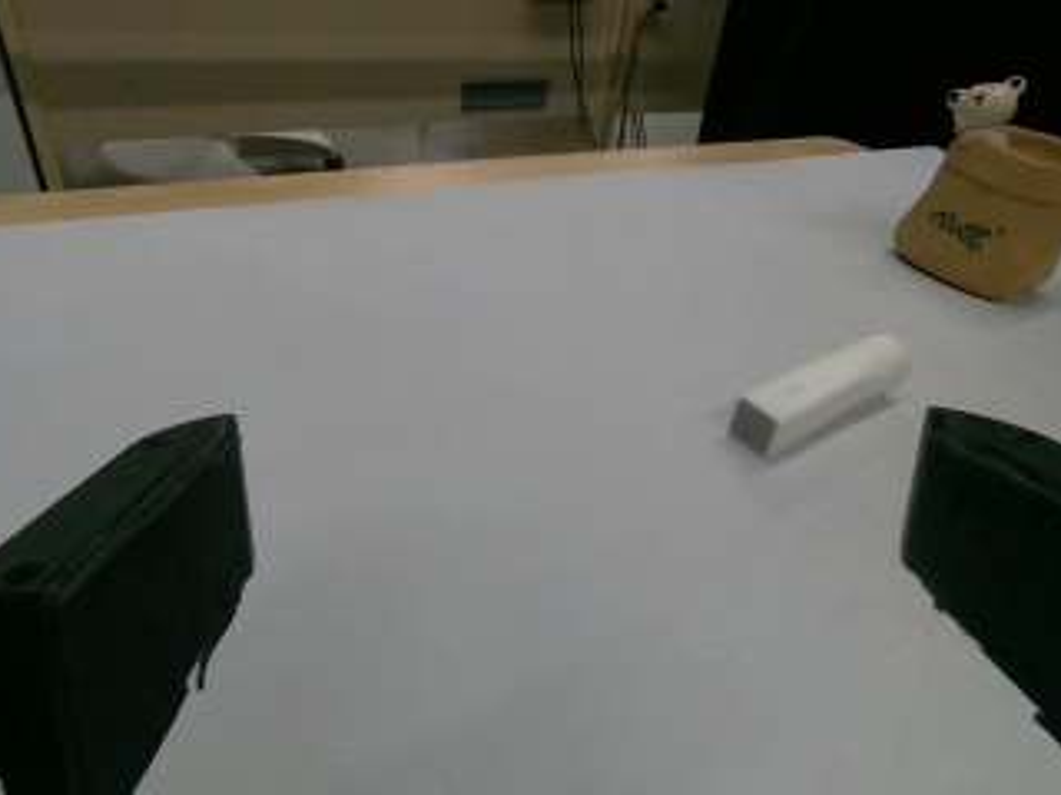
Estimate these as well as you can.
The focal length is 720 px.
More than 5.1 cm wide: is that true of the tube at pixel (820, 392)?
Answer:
No.
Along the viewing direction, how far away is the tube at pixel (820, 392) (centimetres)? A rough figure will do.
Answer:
27 cm.
